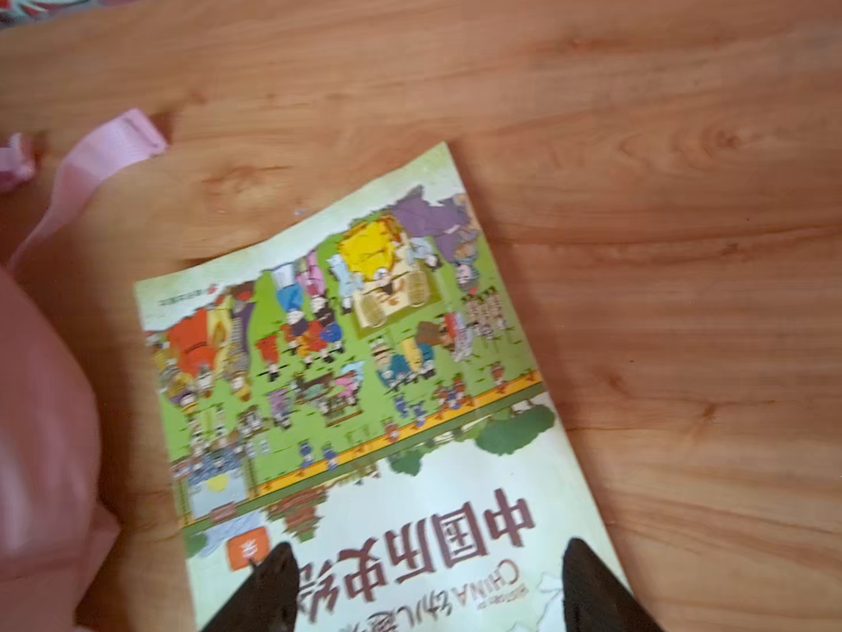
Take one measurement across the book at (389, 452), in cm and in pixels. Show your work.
Real span ≈ 19.0 cm
Edges: (182, 536), (546, 389)
Span in pixels = sqrt((546 - 182)^2 + (536 - 389)^2) = 393 px
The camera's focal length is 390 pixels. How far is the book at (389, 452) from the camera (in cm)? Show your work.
Depth = focal length * real span / span in pixels = 390 * 19.0 / 393 = 18.9 cm
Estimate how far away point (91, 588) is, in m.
0.216
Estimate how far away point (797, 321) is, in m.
0.168
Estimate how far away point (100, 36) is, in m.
0.303
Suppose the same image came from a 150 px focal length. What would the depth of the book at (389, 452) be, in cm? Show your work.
Depth = focal length * real span / span in pixels = 150 * 19.0 / 393 = 7.3 cm
